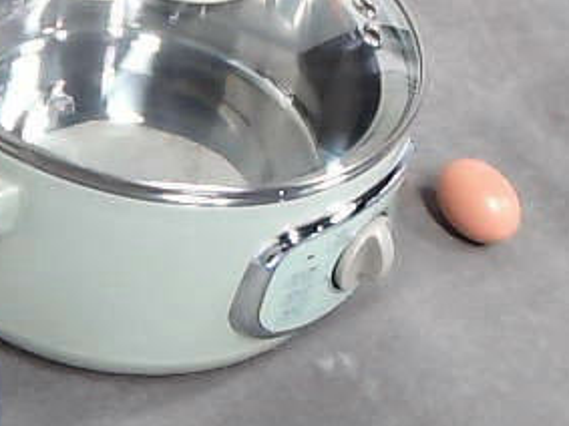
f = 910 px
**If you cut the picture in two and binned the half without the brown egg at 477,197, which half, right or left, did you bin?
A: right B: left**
B

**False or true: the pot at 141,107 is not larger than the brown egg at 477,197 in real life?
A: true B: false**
B

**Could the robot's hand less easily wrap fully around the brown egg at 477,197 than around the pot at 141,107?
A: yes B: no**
B

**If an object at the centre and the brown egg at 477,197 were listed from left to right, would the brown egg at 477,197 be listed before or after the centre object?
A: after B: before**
A

